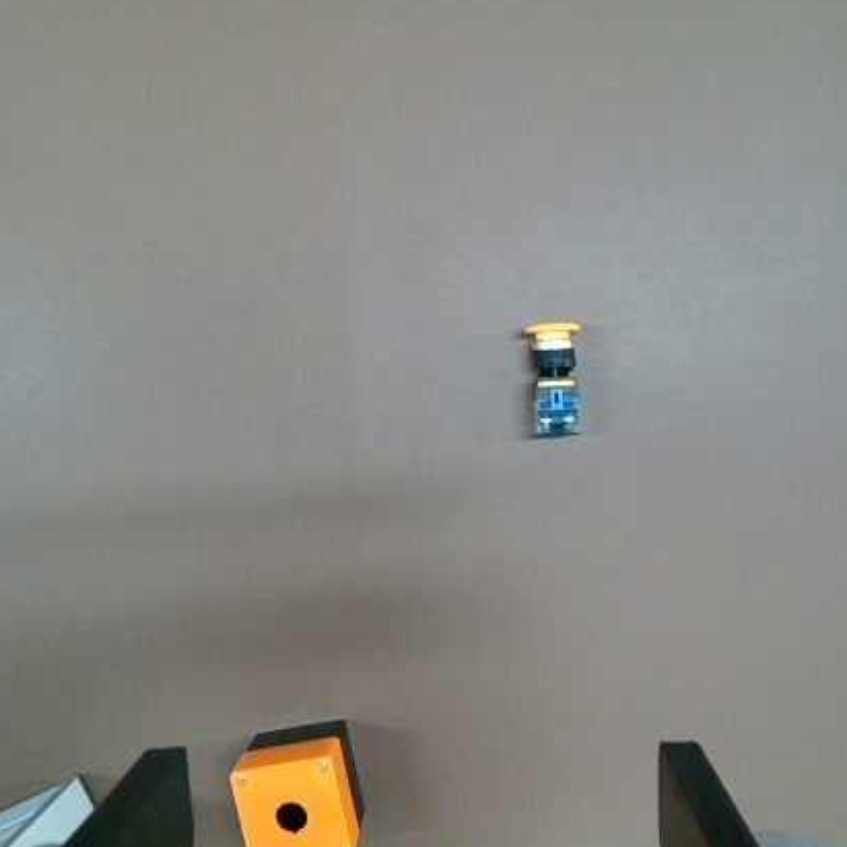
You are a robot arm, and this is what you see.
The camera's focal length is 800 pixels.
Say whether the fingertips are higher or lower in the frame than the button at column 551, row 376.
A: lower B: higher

A

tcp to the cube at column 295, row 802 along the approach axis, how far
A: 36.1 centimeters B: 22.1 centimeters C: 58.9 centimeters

A

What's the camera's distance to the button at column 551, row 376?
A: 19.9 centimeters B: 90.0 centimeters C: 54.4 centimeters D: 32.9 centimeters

C

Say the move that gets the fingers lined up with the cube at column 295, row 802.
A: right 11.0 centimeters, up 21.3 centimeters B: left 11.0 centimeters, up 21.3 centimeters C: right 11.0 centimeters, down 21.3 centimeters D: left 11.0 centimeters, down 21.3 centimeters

D

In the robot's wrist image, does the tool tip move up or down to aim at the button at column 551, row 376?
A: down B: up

B

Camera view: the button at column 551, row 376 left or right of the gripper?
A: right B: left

A

